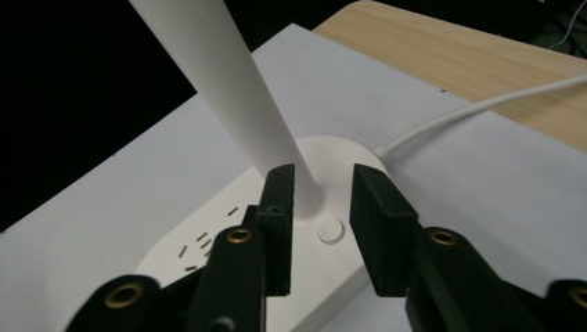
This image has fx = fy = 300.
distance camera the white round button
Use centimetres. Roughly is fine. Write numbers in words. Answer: sixteen centimetres
